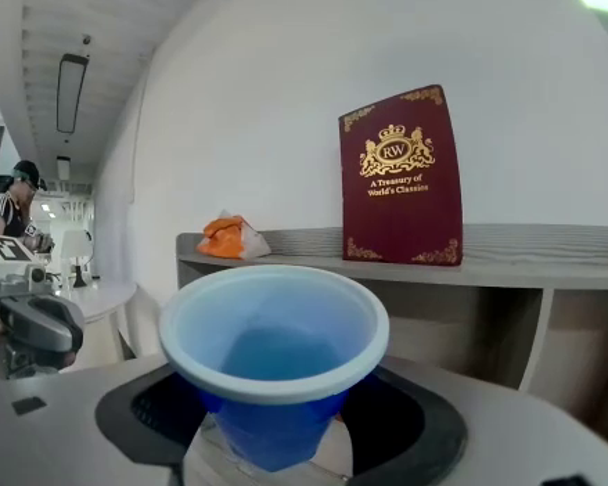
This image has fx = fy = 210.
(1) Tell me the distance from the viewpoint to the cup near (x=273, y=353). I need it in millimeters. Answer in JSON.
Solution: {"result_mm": 95}
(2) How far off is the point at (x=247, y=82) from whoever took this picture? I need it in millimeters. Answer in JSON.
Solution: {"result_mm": 510}
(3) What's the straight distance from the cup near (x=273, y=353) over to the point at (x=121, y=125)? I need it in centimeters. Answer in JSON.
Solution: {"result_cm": 263.3}
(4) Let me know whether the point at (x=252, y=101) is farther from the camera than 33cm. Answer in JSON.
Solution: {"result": true}
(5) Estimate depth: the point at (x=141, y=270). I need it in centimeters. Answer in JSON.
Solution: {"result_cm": 98.5}
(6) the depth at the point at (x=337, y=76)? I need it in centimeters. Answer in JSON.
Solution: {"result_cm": 37.0}
